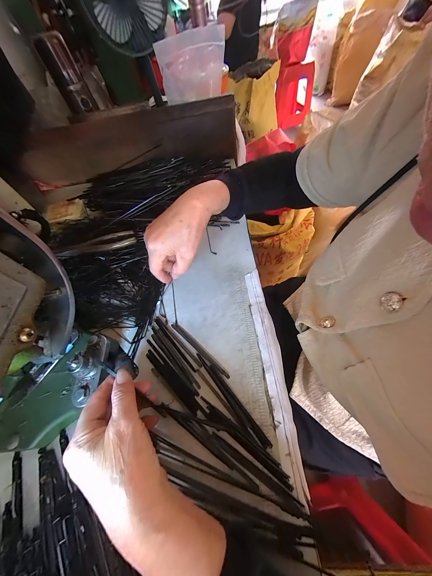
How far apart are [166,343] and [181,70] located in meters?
0.556

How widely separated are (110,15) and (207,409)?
2.389 ft

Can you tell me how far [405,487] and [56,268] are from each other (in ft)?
1.151

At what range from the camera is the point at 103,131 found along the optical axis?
0.454 m

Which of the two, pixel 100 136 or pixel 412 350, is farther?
pixel 100 136

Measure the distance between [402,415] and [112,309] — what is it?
0.352 metres

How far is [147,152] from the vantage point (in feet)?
1.529

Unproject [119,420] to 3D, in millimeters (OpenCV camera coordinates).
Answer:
(-80, 110, 164)

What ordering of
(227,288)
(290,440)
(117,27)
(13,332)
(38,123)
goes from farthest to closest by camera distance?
1. (38,123)
2. (117,27)
3. (227,288)
4. (290,440)
5. (13,332)

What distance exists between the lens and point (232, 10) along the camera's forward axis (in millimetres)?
1352

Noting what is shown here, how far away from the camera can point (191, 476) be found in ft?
0.656

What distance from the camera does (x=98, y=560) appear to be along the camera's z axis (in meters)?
0.178

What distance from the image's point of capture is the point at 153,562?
12.1cm

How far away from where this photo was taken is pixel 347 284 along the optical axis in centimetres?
21.3

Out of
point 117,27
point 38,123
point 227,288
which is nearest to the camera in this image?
point 227,288

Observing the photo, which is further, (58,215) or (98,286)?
(58,215)

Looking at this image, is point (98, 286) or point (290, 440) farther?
point (98, 286)

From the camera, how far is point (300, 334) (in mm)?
247

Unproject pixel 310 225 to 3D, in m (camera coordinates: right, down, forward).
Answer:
(0.316, -0.209, 0.665)

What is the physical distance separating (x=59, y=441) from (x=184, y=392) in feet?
0.502

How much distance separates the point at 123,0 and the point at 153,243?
52.6 cm

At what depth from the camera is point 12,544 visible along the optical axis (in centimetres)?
18.6

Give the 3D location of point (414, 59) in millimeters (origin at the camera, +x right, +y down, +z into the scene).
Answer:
(151, -174, 151)
